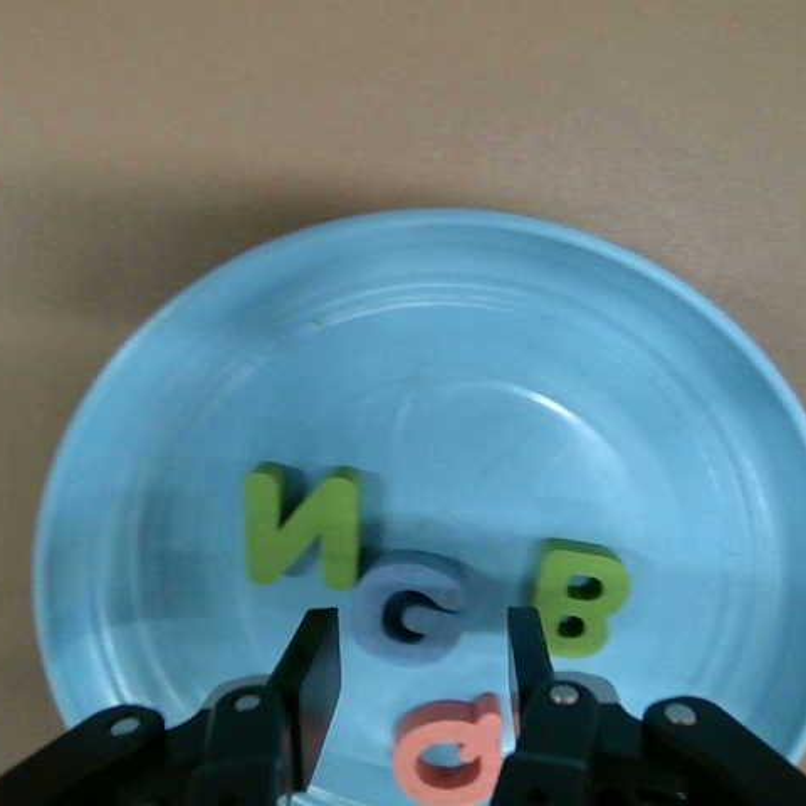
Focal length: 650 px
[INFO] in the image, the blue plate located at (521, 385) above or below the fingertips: Above.
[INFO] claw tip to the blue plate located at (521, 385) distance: 3 inches.
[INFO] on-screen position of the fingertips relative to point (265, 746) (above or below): Above.
